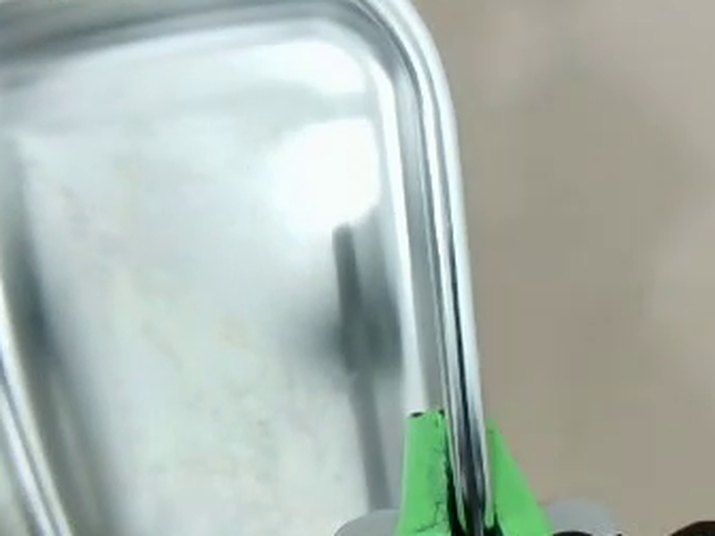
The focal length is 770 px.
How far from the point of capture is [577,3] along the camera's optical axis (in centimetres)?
24.3

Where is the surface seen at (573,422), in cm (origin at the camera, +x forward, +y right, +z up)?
(27.8, 8.0, -5.8)

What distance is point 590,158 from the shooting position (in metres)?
0.255

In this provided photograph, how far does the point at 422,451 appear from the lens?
134 millimetres

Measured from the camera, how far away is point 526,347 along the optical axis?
0.274 meters

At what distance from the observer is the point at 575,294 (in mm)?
267

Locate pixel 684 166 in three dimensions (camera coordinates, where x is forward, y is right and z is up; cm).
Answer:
(25.0, 11.2, 3.6)

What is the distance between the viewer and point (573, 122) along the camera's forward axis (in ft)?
0.829

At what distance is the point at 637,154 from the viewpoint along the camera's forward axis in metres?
0.252

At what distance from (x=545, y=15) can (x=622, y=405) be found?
0.476 feet

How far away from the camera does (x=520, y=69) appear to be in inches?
9.91

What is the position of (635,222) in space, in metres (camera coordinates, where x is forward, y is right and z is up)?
(0.257, 0.097, 0.017)

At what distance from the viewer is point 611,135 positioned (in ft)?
0.825
